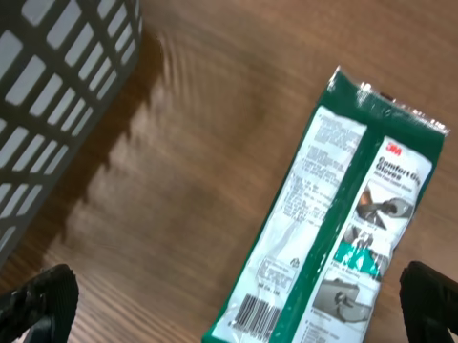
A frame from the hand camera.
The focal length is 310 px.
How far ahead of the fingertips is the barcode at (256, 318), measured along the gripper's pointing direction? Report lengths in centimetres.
11.6 cm more.
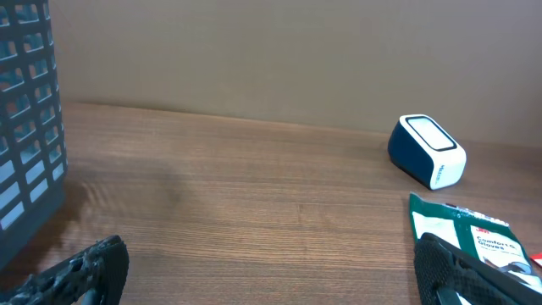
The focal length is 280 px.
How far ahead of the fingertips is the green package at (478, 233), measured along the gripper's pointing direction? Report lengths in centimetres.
20.5 cm more.
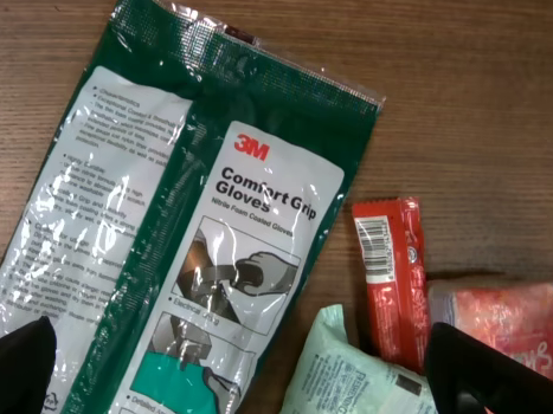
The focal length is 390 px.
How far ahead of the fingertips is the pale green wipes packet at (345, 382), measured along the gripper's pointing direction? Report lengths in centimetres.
4.1 cm more.
